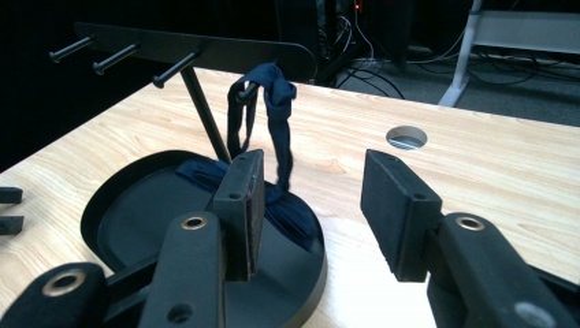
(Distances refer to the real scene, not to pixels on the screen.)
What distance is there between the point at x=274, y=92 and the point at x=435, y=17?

185.7 centimetres

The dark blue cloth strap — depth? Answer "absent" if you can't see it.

16.7 centimetres

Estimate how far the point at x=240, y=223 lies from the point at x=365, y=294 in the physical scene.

21.0 centimetres

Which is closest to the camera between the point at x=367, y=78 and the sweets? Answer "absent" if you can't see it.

absent

